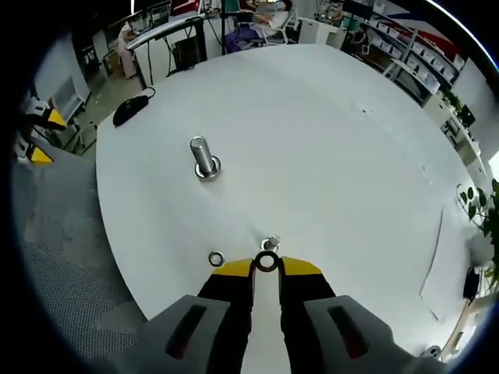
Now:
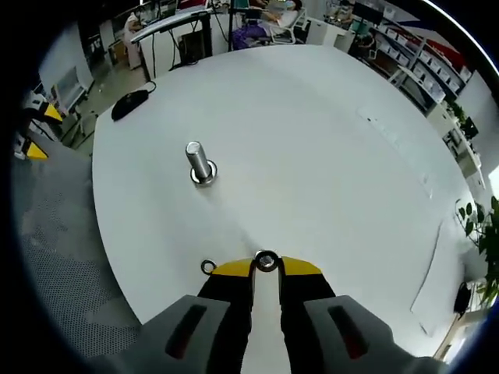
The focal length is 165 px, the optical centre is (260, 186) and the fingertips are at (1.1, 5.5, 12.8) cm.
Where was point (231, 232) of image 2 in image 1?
[237, 225]
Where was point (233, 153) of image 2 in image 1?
[235, 149]
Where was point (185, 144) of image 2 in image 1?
[190, 139]
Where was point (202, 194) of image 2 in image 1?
[206, 188]
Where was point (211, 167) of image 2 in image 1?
[215, 162]
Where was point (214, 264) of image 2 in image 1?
[221, 255]
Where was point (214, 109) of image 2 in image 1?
[213, 109]
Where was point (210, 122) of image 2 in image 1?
[211, 122]
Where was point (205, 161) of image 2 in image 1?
[209, 156]
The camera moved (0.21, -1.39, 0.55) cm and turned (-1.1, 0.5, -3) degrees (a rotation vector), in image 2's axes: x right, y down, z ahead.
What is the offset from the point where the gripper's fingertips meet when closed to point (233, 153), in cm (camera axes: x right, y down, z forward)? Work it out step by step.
Match in image 1: (235, 149)
Lens distortion: small
With the camera's turn undone = (235, 149) rotated by (1.1, -0.5, 3) degrees = (235, 144)
Parallax in y = 144 - 153 = -9 px, too small to triangulate
Depth ≈ 23.6 cm
Right of the camera = (x - centre x) × depth / focal length = (233 - 260) × 23.6 / 165 = -3.9 cm
Down from the camera = (y - centre y) × depth / focal length = (153 - 186) × 23.6 / 165 = -4.7 cm
Offset = (right, down, depth) - fingertips = (-3.9, -4.7, 23.6) - (1.1, 5.5, 12.8) = (-5.0, -10.2, 10.8) cm
Is that point where the fingertips would close? no
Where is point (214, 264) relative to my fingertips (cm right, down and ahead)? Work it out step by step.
Match in image 1: (221, 255)
Lens distortion: too large to triangulate
Depth ≈ 17.0 cm
Right of the camera ≈ -5.4 cm
Down from the camera ≈ 9.0 cm
Offset = (right, down, depth) - fingertips = (-5.4, 9.0, 17.0) - (1.1, 5.5, 12.8) = (-6.5, 3.5, 4.2) cm
Is that point where the fingertips would close? no
